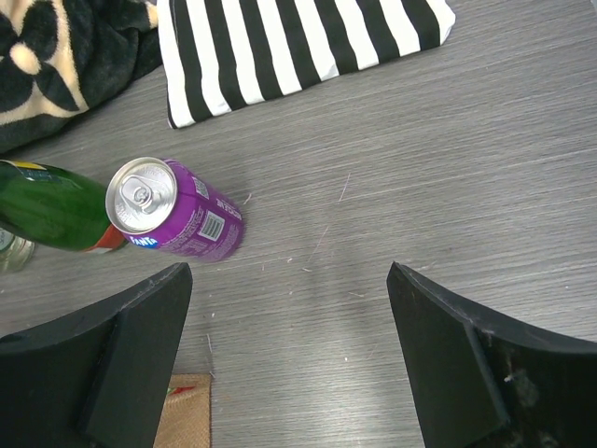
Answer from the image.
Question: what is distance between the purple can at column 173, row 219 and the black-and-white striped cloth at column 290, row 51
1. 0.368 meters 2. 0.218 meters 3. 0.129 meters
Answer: 2

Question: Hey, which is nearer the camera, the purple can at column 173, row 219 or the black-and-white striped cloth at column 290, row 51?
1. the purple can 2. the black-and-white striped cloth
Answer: 1

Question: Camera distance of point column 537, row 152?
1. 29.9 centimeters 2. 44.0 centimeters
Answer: 1

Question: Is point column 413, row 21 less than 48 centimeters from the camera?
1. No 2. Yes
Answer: 2

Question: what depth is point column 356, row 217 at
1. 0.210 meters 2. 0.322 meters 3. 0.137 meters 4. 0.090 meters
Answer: 2

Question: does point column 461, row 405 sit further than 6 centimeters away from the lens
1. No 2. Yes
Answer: 2

